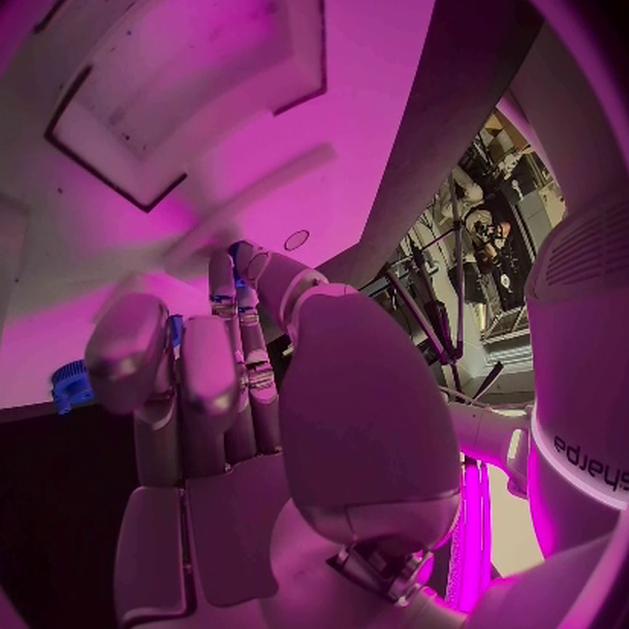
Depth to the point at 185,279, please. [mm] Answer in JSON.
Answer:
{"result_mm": 119}
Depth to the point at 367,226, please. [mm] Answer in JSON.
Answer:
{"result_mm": 242}
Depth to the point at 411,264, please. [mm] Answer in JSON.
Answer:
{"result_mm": 789}
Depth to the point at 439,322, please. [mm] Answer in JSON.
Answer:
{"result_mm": 674}
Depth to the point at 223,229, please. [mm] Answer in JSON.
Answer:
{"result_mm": 102}
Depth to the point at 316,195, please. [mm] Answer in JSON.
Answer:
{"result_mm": 127}
